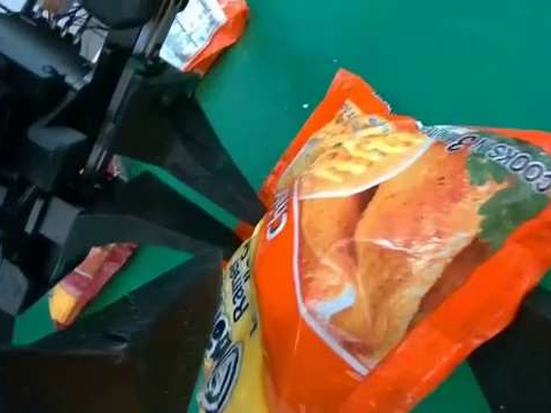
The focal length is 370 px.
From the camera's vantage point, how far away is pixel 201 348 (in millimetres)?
90

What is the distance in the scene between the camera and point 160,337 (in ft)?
0.226

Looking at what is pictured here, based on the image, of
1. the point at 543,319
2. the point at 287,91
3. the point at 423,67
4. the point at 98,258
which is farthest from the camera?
the point at 98,258

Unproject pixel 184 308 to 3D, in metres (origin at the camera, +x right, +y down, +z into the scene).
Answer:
(-0.019, 0.021, 0.078)

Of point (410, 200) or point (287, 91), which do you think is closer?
point (410, 200)

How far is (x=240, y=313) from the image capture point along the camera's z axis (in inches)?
4.38

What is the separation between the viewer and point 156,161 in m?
0.155

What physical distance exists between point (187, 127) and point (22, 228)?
0.081 m

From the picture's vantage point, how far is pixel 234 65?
0.832ft

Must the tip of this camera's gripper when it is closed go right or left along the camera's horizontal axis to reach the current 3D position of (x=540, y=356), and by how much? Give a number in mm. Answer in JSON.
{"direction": "right", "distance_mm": 31}

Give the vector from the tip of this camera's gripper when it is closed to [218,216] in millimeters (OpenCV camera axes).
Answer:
(-49, -13, 99)

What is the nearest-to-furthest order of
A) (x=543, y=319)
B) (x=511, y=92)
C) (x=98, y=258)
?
(x=543, y=319), (x=511, y=92), (x=98, y=258)

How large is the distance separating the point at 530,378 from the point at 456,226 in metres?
0.032

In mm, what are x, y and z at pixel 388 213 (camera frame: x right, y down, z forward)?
(27, 2, 87)

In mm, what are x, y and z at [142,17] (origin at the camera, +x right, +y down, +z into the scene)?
(-48, -69, 140)

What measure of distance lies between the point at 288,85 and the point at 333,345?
0.152m

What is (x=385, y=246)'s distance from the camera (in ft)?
0.273

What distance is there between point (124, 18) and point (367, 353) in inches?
5.44

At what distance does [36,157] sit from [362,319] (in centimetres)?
13.0

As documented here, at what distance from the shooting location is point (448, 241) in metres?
0.074

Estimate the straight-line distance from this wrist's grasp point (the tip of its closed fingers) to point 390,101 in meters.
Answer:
0.078

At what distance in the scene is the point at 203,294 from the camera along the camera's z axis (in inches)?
3.51

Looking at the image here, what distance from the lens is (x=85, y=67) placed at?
0.467 ft

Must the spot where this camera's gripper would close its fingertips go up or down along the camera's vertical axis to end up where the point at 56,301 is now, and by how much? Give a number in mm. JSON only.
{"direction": "down", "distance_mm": 49}

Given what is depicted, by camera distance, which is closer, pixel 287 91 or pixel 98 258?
pixel 287 91

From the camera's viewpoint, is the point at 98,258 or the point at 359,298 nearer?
the point at 359,298

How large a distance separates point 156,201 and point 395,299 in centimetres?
12.4
